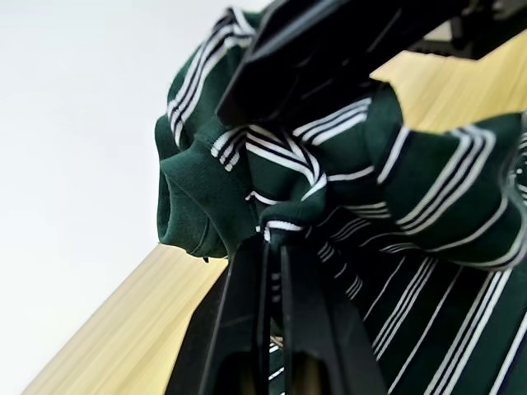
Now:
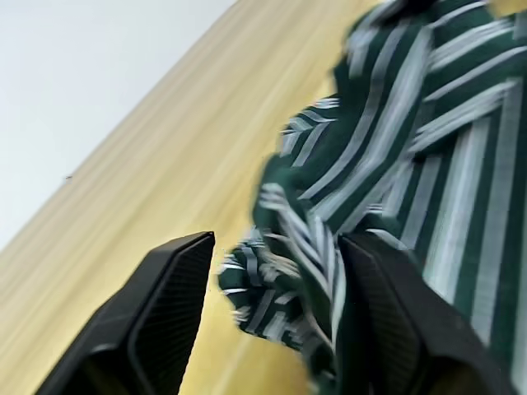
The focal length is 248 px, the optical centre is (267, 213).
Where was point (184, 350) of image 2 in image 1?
on the gripper
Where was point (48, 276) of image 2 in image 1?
[113, 349]
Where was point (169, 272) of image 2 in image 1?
on the gripper
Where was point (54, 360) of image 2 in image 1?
out of view
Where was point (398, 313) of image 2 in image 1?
on the gripper
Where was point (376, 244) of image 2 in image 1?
on the gripper
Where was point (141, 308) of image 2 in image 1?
on the gripper
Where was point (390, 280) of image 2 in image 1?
on the gripper
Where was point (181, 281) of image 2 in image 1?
on the gripper
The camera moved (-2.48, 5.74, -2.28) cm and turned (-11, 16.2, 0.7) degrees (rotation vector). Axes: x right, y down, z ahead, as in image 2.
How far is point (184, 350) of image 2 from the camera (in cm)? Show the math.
In image 1: it moves with the camera, so can't triangulate
Depth ≈ 7.3 cm
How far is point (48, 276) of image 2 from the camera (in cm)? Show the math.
In image 1: (113, 349)
Lens distortion: small
With the camera's turn undone = (113, 349) rotated by (11, -16.2, -0.7) degrees = (17, 320)
Shift in y = 320 − 276 = 44 px
Pixels from centre = 320 − 213 = 107 px
Depth = (focal length × move down − pixels from centre × move ahead) ÷ shift = (248 × 5.74 − 107 × (-2.28)) ÷ 44 = (1423.52 − (-243.96)) ÷ 44 = 1667.48 ÷ 44 = 37.9 cm
